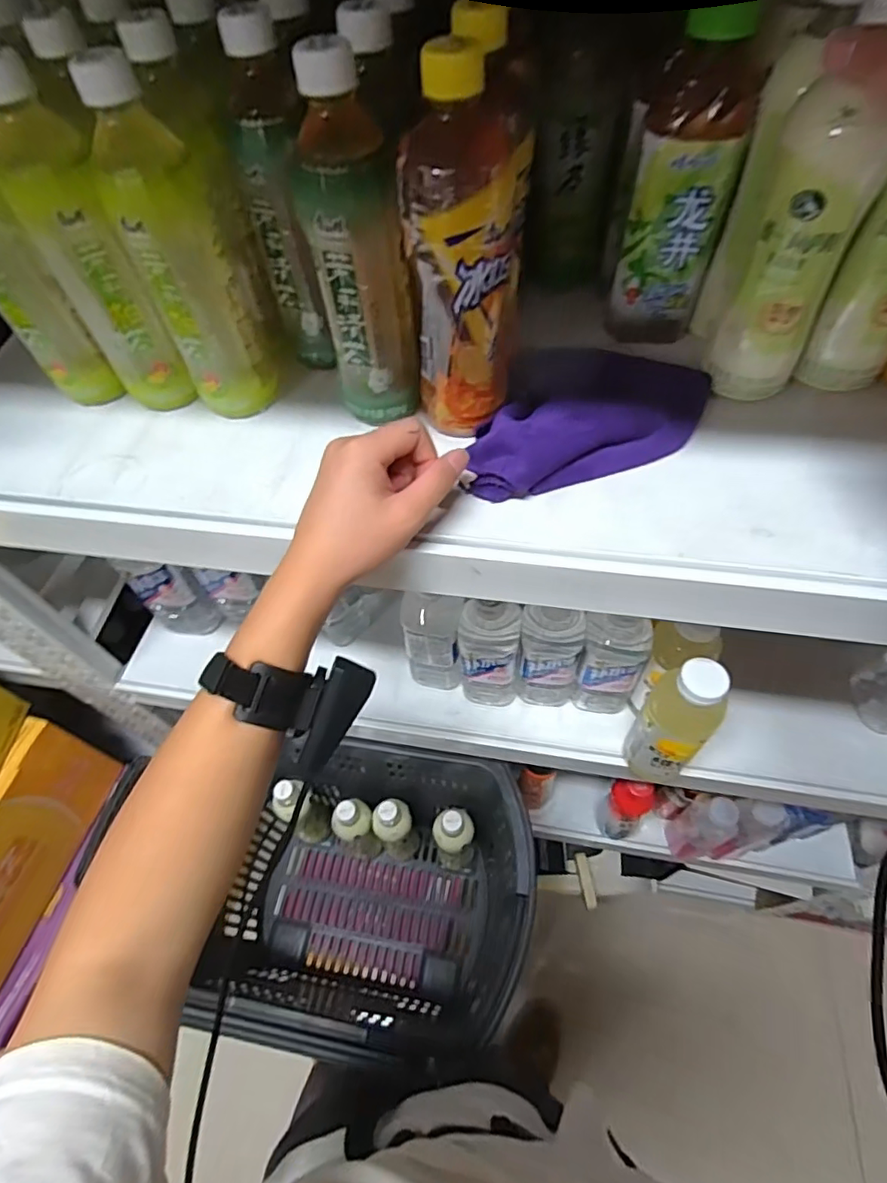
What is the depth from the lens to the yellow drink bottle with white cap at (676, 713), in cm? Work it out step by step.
Opposite edges: (719, 662), (635, 777)
Actual size across the line of sight: about 14.2 cm
Size in the image = sqrt((719 - 635)^2 + (777 - 662)^2) = 142 px
Focal length: about 570 px
Distance = focal length * actual size / size in the image = 570 * 14.2 / 142 = 57.0 cm
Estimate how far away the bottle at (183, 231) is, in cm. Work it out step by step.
Opposite edges: (85, 51), (254, 414)
Actual size across the line of sight: about 27.7 cm
Size in the image = sqrt((254 - 85)^2 + (414 - 51)^2) = 400 px
Distance = focal length * actual size / size in the image = 570 * 27.7 / 400 = 39.5 cm
